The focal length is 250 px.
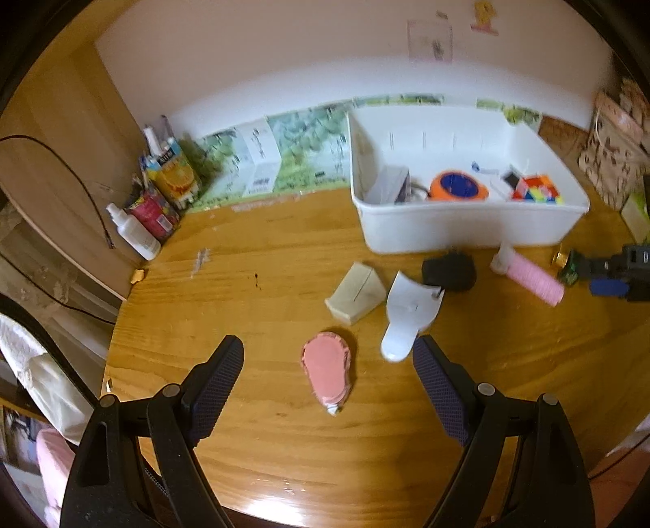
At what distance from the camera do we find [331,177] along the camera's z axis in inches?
15.02

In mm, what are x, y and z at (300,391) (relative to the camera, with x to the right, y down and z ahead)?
(-24, 117, 224)

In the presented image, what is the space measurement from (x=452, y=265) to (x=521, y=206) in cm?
9.9

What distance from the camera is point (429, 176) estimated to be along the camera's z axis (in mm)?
341

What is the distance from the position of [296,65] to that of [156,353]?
467 mm

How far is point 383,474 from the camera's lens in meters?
0.17

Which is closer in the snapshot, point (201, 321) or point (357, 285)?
point (357, 285)

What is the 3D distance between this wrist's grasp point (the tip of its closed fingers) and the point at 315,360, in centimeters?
10.3

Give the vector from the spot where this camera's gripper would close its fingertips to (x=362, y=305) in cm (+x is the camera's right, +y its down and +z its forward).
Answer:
(3.5, -0.3, 10.4)

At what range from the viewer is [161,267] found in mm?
362

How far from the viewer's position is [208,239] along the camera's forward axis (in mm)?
367

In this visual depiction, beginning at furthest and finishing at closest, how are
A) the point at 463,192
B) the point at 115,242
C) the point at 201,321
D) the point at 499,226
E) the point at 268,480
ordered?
the point at 115,242 → the point at 201,321 → the point at 463,192 → the point at 499,226 → the point at 268,480

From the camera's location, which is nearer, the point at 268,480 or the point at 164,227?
the point at 268,480

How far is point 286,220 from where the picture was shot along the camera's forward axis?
1.145ft

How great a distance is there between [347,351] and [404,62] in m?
0.40

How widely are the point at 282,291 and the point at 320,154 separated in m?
0.27

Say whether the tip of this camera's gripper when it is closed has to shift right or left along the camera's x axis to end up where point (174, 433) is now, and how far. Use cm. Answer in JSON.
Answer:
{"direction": "left", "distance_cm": 4.2}

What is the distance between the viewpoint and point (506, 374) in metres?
0.18

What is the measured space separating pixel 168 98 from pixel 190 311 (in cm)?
38.2

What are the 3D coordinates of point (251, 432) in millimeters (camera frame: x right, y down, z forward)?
(-75, 163, 208)

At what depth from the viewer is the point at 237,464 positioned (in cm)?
18.9

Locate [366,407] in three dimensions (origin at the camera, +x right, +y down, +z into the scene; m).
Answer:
(0.038, 0.125, 0.205)

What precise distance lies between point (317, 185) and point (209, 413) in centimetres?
36.0

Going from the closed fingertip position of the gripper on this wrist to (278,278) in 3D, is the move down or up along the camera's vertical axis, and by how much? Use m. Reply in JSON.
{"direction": "up", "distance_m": 0.026}

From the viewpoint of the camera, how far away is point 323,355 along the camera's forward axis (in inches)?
8.77

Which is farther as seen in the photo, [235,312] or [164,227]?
[164,227]

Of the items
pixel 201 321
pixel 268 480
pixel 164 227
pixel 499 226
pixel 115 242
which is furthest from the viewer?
pixel 164 227
